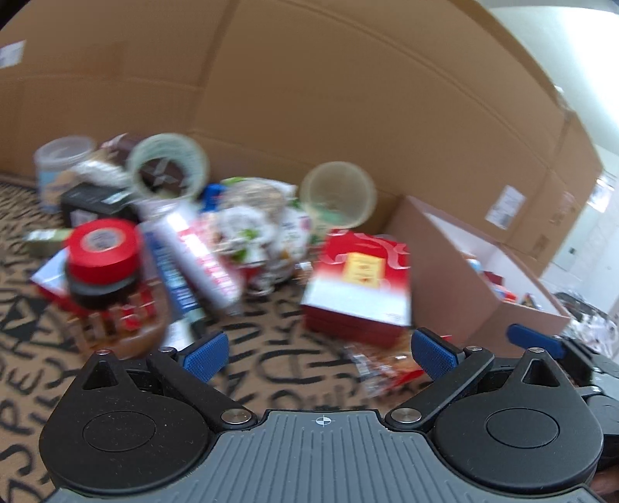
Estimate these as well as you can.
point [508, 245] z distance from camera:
59.8 centimeters
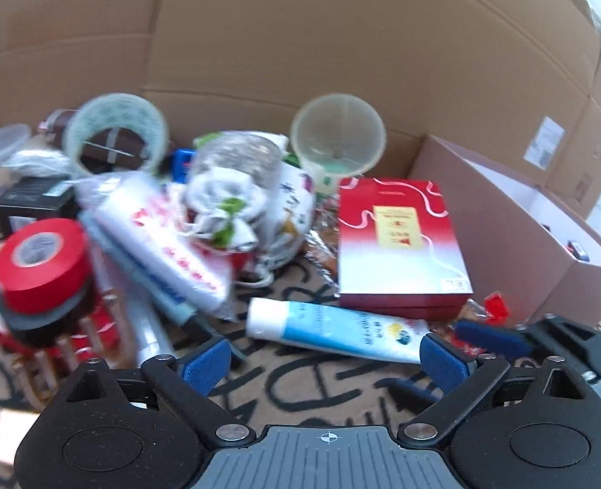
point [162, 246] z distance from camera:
17.3 centimeters
